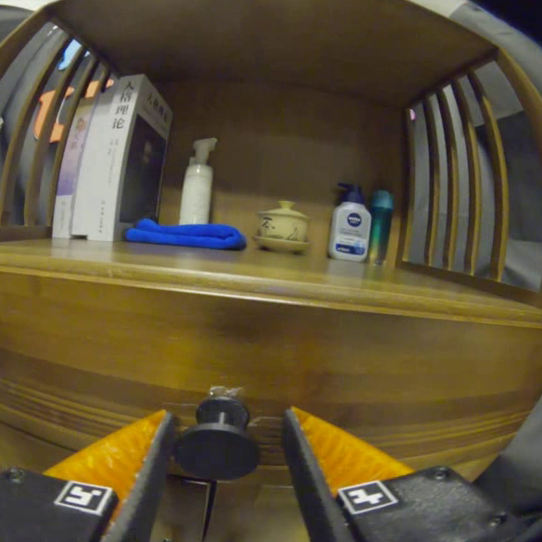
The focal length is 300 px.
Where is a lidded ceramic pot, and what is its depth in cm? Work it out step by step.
Position in the image: (283, 226)
Opposite edges: (257, 223), (307, 229)
Size in pixels = √((307 − 257)² + (229 − 223)²) = 50 px
Actual size ≈ 6.9 cm
Distance = focal length × actual size ÷ size in pixels = 300 × 6.9 ÷ 50 = 41.4 cm
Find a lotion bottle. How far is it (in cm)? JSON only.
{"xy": [349, 224], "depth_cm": 42.1}
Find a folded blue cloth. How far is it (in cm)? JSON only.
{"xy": [186, 234], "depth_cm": 33.3}
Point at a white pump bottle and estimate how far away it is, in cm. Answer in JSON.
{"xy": [196, 184], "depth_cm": 40.3}
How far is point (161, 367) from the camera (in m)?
0.141
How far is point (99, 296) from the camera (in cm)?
13.5
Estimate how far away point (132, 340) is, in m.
0.139
